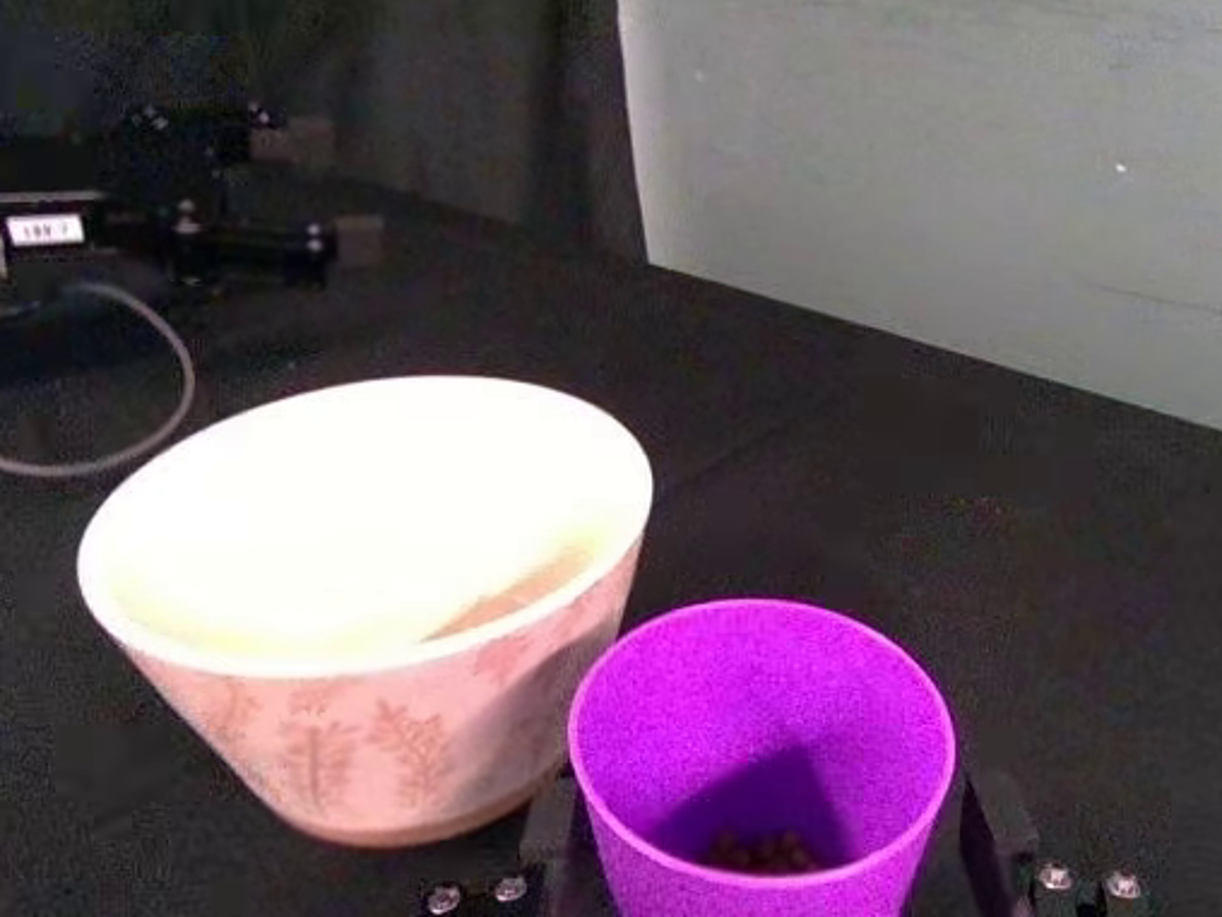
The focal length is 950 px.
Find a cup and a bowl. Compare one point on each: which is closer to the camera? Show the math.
Cup: at (761, 790), depth ≈ 17.0 cm
Bowl: at (374, 576), depth ≈ 29.5 cm
Depths: 17.0 < 29.5
Closer: cup
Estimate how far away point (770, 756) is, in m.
0.167
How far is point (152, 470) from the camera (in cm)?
24.4
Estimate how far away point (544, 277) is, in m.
0.596
